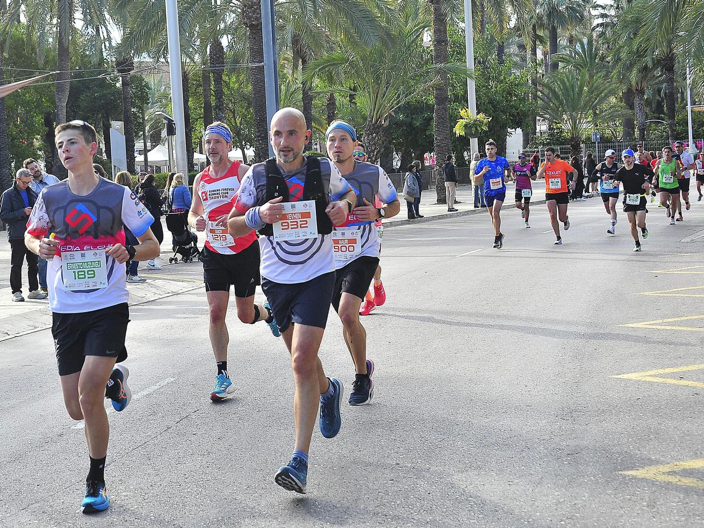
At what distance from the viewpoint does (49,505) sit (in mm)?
4271

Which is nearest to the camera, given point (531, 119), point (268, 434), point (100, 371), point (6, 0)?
point (100, 371)

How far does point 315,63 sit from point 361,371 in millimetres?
24963

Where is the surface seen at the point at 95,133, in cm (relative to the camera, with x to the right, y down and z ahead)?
(-136, -69, 456)

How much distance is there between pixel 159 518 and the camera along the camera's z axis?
158 inches

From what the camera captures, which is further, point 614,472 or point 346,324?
point 346,324

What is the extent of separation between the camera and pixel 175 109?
21.3 metres

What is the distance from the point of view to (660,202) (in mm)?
22244

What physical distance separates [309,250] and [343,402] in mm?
1894

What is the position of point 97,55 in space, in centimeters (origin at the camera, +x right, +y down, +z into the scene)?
(-1194, -978, 4042)

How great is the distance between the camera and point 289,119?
4.52 metres

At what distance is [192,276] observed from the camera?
14.8 meters

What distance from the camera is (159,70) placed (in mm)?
39297

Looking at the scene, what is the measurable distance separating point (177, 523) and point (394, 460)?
1.31 metres

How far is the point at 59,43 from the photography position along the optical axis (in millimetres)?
34238

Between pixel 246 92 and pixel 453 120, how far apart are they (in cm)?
1816

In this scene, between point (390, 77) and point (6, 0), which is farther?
point (6, 0)

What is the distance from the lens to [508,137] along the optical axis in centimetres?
4875

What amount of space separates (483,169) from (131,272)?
269 inches

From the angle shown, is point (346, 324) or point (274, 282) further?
point (346, 324)

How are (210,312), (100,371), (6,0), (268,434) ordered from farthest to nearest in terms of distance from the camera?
(6,0) → (210,312) → (268,434) → (100,371)

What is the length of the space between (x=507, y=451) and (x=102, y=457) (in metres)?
2.19

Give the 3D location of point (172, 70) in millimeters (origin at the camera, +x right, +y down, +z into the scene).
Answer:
(-4349, -4676, 20869)
